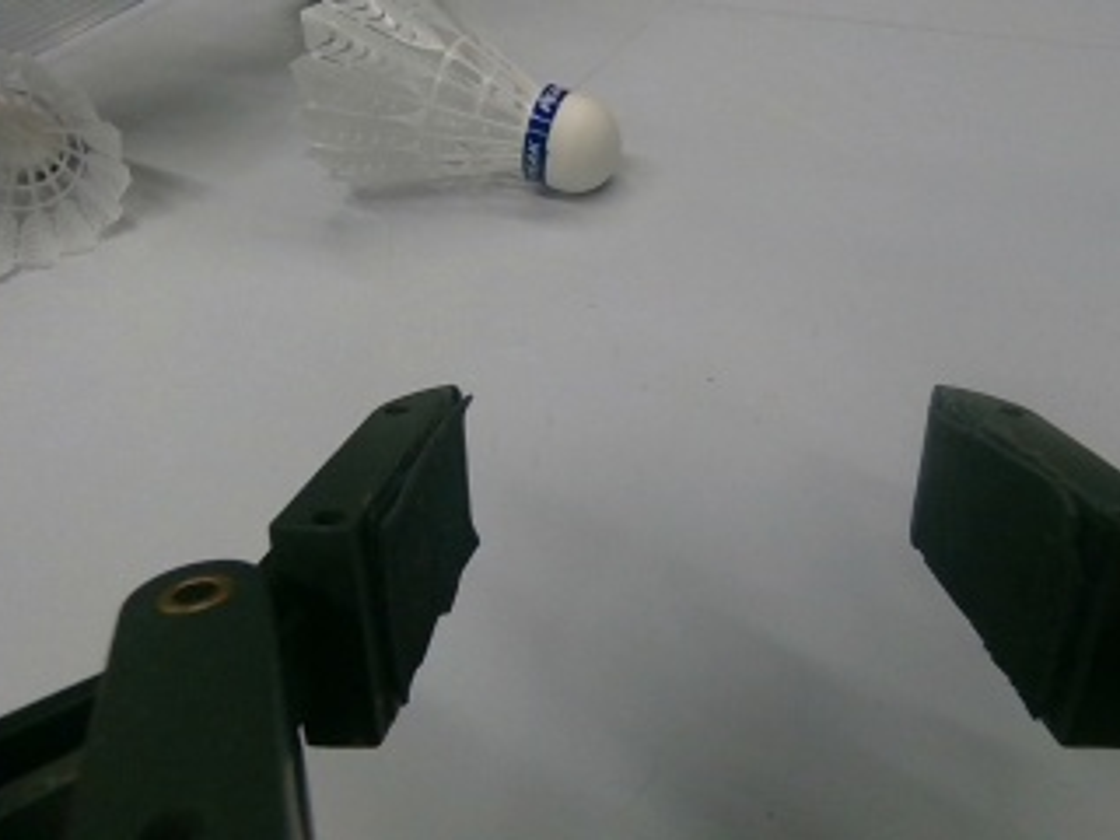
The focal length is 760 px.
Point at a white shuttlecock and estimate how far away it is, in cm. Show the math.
Pixel: (425, 113)
Opposite edges: (302, 92), (585, 97)
Span in the image = sqrt((585 - 302)^2 + (97 - 92)^2) = 283 px
True span: about 7.2 cm
Distance from the camera = focal length * true span / span in the image = 760 * 7.2 / 283 = 19.3 cm
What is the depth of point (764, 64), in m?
0.253
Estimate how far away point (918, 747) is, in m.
0.114
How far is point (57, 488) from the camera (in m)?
0.165
